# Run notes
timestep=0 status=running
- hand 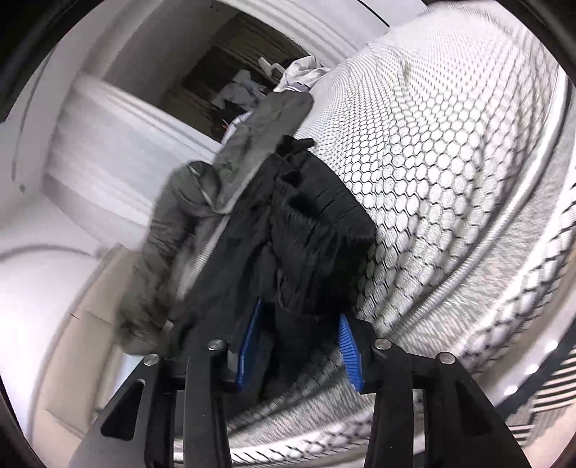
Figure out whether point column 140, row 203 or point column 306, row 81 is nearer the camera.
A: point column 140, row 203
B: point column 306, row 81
B
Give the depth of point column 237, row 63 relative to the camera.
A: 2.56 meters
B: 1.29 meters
A
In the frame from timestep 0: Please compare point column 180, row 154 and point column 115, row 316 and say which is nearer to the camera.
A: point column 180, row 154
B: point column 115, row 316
B
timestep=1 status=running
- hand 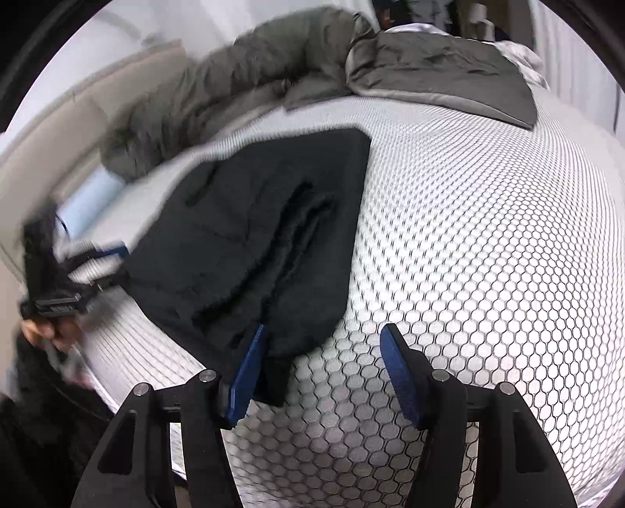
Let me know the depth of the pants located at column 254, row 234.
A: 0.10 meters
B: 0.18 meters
B
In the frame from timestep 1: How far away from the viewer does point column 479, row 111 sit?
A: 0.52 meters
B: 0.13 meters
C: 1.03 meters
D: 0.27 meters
D
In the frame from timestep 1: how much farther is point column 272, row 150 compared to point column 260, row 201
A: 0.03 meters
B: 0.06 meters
B
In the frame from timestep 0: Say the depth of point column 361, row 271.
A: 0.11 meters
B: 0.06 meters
A
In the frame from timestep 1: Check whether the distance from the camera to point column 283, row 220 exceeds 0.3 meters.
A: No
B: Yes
A
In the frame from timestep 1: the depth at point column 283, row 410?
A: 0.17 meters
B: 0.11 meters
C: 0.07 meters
B
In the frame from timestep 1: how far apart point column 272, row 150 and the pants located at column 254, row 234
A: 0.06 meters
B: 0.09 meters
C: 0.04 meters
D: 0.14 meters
D
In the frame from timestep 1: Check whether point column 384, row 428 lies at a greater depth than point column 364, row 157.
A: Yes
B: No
B
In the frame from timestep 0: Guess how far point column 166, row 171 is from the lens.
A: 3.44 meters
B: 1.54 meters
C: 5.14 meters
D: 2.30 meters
B
